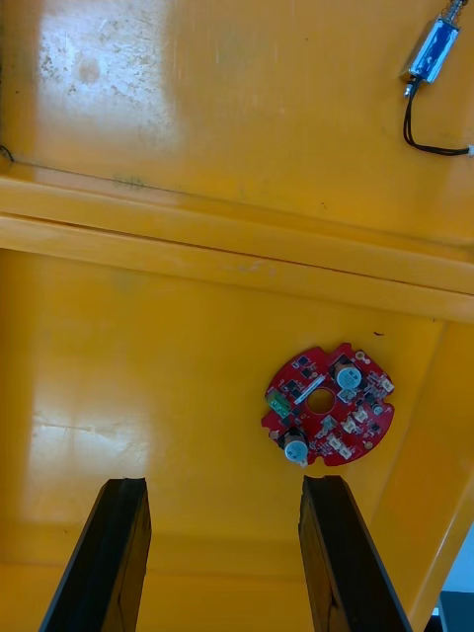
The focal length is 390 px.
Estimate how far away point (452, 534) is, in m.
0.247
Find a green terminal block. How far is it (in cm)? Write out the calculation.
Pixel: (280, 405)
Endpoints: (269, 393), (288, 413)
Size in pixels = sqrt((288 - 269)^2 + (413 - 393)^2) = 28 px
Actual size ≈ 1.9 cm
Depth = focal length * actual size / size in pixels = 390 * 1.9 / 28 = 26.5 cm
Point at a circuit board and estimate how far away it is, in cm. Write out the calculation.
Pixel: (359, 413)
Endpoints: (285, 450), (373, 361)
Size in pixels = sqrt((373 - 285)^2 + (450 - 361)^2) = 125 px
Actual size ≈ 8.7 cm
Depth = focal length * actual size / size in pixels = 390 * 8.7 / 125 = 27.1 cm
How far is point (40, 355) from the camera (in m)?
0.260
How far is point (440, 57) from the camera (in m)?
0.207
